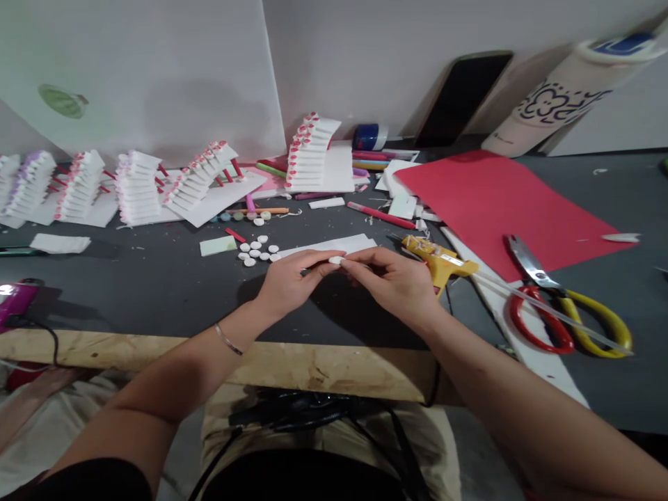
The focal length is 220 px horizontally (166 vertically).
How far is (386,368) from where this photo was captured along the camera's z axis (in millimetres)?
300

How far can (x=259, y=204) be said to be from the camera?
417 mm

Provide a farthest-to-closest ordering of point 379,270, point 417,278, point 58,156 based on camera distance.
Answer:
1. point 58,156
2. point 379,270
3. point 417,278

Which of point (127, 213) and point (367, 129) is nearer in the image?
point (127, 213)

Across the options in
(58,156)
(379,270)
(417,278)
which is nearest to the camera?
(417,278)

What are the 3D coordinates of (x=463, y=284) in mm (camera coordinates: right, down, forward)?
(176, 66, 376)

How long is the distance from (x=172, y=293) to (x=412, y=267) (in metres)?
0.349

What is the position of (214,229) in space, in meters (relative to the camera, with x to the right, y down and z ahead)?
(-0.224, -0.055, 0.373)

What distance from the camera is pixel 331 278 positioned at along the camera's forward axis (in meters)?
0.342

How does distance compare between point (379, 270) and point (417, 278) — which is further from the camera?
point (379, 270)

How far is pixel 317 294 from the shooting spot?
1.083ft

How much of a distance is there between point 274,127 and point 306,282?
0.376 m

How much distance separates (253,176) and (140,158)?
0.732 ft

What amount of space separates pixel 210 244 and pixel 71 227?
33.9 cm

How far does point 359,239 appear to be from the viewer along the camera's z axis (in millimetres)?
398

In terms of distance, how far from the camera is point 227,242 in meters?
0.357

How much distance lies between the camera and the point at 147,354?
25.5 cm

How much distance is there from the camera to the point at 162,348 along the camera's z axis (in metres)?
0.264

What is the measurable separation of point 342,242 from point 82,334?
0.469 meters

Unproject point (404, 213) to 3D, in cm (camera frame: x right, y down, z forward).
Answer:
(11.3, -8.4, 42.5)

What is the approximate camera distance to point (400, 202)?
43.3 cm

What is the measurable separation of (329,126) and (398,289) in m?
0.396

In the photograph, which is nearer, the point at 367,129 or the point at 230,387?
the point at 230,387
